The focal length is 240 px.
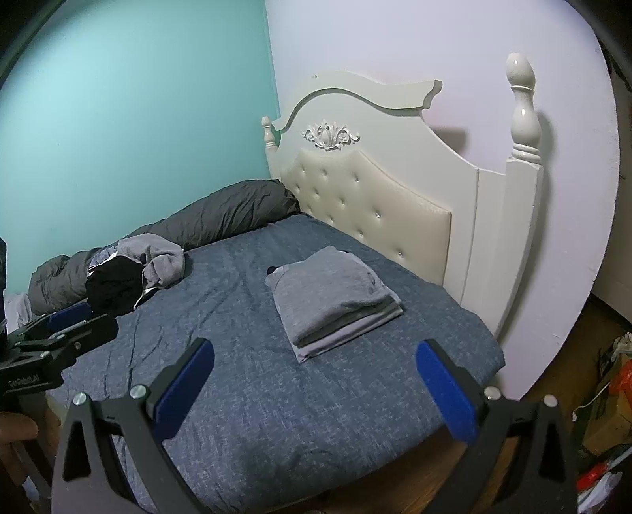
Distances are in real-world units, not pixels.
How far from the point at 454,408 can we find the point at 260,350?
539 millimetres

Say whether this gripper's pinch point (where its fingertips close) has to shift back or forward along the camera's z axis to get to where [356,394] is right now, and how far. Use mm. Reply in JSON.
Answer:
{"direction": "forward", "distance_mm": 285}

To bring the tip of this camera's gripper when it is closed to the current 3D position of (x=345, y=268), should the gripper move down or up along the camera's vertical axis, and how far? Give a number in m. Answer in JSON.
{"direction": "up", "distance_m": 0.044}

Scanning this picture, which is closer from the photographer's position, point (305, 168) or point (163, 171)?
point (305, 168)

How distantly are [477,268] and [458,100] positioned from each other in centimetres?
41.4

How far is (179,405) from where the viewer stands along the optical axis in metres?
0.075

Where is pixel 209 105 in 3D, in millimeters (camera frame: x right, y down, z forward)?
(-641, -1002, 1122)

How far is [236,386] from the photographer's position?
47.2 cm

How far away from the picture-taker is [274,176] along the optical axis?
4.749 feet

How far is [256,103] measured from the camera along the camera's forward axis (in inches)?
48.54

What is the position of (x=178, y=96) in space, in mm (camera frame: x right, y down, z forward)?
(-825, -1050, 1003)

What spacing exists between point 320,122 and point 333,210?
35.6 centimetres

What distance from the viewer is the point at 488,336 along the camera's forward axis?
1.410ft

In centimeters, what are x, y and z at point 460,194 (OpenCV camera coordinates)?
(31.7, -16.9, 45.0)

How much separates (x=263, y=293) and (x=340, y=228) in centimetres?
41.4

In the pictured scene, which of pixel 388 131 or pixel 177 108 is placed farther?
pixel 177 108

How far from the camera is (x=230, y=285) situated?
2.719ft

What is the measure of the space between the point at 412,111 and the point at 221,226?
0.974 m

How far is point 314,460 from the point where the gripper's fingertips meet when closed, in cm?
34.0

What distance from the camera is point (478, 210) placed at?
0.421 m

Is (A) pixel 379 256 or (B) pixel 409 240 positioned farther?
(A) pixel 379 256

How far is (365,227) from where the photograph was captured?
812 millimetres

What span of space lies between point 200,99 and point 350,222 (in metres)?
1.198

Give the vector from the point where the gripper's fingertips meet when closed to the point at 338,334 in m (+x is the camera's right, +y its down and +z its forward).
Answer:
(0.047, 0.099, 0.383)

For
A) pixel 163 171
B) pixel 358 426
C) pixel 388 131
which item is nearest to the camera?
pixel 358 426

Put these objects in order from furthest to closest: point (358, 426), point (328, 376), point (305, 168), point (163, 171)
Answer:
point (163, 171), point (305, 168), point (328, 376), point (358, 426)

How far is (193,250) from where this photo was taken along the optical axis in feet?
3.637
